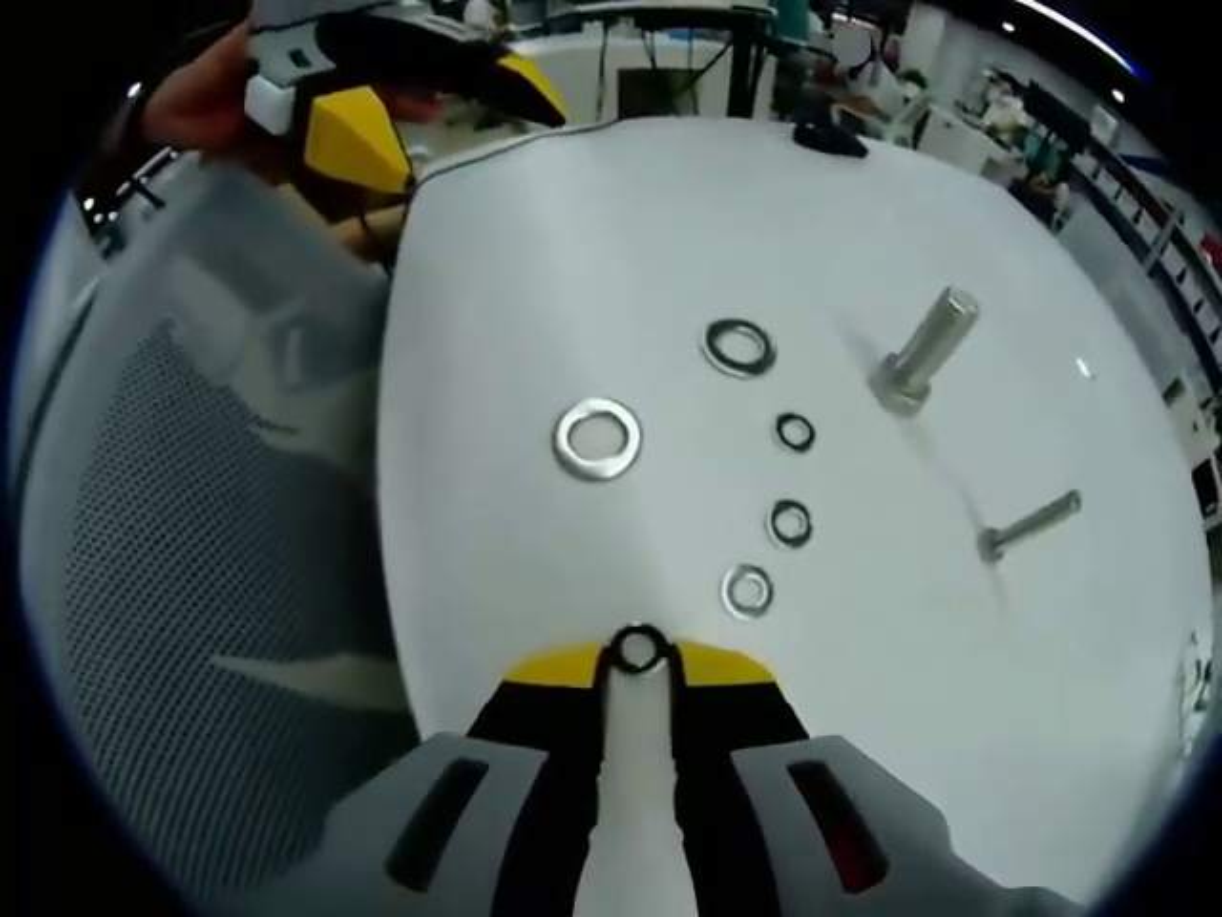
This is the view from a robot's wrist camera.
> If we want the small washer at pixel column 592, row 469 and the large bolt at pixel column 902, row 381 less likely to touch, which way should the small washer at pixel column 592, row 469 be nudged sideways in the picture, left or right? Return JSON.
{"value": "left"}
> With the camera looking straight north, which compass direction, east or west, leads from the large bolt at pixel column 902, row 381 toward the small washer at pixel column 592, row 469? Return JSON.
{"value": "west"}
